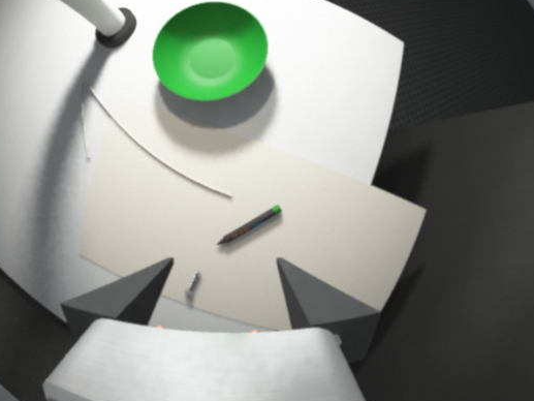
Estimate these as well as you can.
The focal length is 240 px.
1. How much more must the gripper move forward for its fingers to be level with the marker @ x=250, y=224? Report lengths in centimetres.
About 20.2 centimetres.
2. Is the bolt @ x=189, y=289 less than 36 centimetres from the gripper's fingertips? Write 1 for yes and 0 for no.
1
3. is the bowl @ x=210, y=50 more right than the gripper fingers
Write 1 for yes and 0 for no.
0
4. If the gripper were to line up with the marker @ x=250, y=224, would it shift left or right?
Should be right.
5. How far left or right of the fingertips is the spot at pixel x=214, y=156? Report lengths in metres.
About 0.030 metres to the left, I think.
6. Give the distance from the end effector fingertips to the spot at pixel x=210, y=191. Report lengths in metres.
0.222 metres away.
